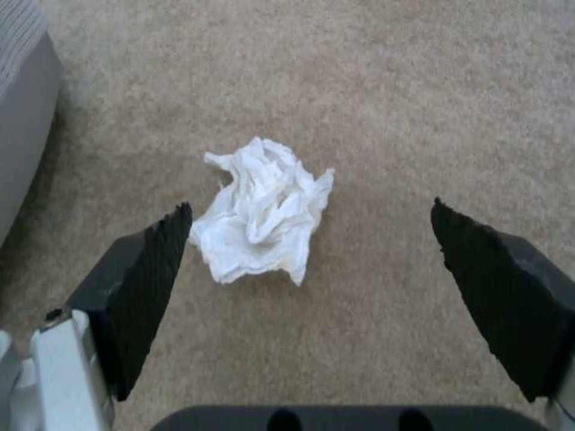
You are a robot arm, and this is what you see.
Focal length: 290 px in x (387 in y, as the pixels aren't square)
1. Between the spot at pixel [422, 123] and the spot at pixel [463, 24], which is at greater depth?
The spot at pixel [463, 24].
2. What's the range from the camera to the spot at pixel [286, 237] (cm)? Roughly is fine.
18 centimeters.
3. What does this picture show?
It shows a crumpled white tissue on a beige-brown carpet, with a gripper's dark fingers on either side.
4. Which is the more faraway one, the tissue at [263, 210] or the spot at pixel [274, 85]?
The spot at pixel [274, 85].
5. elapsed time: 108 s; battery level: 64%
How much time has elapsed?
108 seconds.
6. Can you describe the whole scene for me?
A robot gripper with two dark fingers is open above a beige-brown carpet. A crumpled white tissue lies on the carpet between the fingers, and part of a pale grey object shows at the upper left edge.
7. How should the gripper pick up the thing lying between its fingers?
Close the fingers gently around its middle and lift slowly, since it is soft and could tear.
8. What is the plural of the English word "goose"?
The plural of "goose" is "geese".
